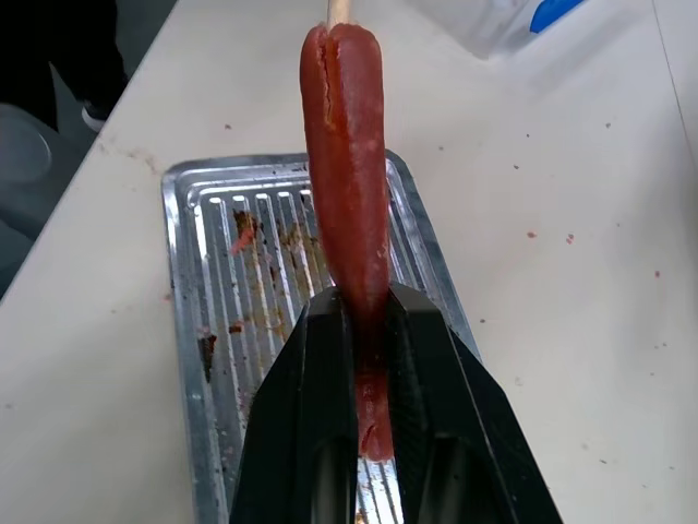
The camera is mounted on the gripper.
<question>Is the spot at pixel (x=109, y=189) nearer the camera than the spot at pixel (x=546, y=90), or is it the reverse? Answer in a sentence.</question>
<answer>For the spot at pixel (x=109, y=189) versus the spot at pixel (x=546, y=90), closer to the camera is the spot at pixel (x=109, y=189).</answer>
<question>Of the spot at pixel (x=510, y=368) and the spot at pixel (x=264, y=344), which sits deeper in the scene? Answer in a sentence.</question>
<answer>From the camera's viewpoint, the farther of the spot at pixel (x=510, y=368) and the spot at pixel (x=264, y=344) is the spot at pixel (x=510, y=368).</answer>
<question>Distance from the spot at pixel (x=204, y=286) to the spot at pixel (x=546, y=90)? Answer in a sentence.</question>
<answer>The 3D distance between the spot at pixel (x=546, y=90) and the spot at pixel (x=204, y=286) comes to 326 millimetres.</answer>
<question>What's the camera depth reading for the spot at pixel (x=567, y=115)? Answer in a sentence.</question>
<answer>The spot at pixel (x=567, y=115) lies at roughly 354 millimetres from the camera.</answer>
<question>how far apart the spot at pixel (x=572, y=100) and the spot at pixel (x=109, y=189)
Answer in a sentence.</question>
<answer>The spot at pixel (x=109, y=189) lies at a distance from the spot at pixel (x=572, y=100) of about 362 millimetres.</answer>
